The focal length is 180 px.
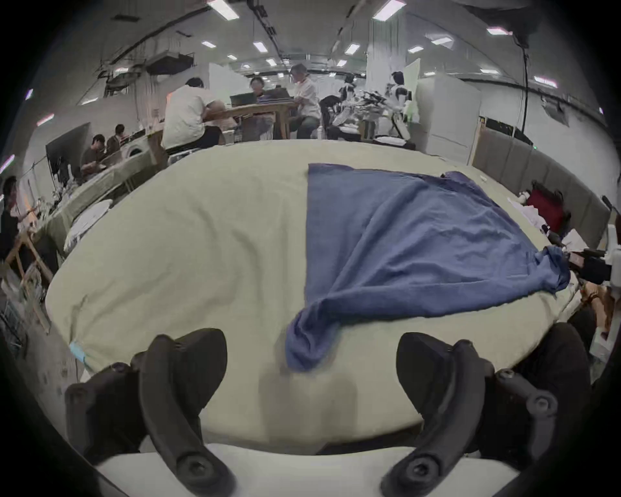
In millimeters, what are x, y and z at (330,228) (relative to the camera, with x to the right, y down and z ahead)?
(29, -30, 271)

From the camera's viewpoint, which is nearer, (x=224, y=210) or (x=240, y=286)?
(x=240, y=286)

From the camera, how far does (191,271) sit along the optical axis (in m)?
0.202

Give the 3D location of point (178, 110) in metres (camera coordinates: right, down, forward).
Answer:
(-1.119, -1.167, 0.980)

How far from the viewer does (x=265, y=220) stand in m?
0.287

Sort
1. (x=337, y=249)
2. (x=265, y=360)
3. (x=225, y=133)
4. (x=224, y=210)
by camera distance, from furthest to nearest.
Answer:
(x=225, y=133), (x=224, y=210), (x=337, y=249), (x=265, y=360)

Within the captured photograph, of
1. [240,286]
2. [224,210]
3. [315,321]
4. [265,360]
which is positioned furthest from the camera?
[224,210]

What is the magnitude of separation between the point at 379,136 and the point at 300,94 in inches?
62.04

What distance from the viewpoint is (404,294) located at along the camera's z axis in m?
0.173

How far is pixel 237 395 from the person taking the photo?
11.1 cm

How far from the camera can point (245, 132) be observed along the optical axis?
1930 mm

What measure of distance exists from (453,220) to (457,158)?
3.513 m

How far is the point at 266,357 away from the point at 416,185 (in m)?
0.459

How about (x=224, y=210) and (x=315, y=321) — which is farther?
(x=224, y=210)

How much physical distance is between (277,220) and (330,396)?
0.247 meters

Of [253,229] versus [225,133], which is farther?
[225,133]

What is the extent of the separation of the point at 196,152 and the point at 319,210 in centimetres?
105.4

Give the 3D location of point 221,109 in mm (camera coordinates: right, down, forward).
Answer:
(-837, -1309, 1267)

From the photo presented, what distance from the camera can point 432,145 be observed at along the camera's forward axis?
7.818ft

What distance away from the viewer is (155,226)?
11.24 inches

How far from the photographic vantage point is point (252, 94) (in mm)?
1461

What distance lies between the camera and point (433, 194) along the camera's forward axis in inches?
15.01

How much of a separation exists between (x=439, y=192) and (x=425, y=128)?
10.602ft
